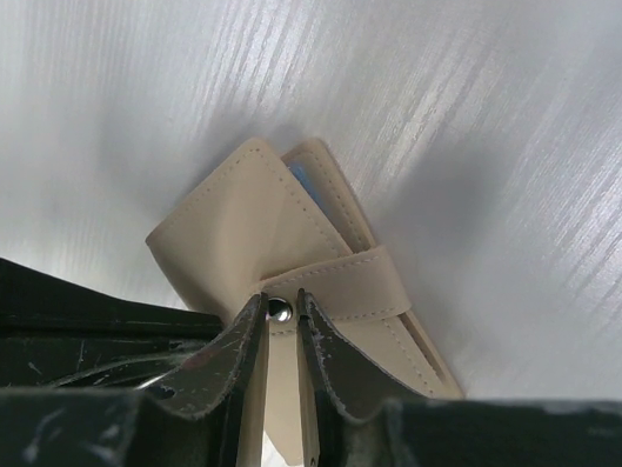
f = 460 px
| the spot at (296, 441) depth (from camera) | 0.174 m |
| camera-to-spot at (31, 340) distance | 0.115 m |
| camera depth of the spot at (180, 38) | 0.158 m |
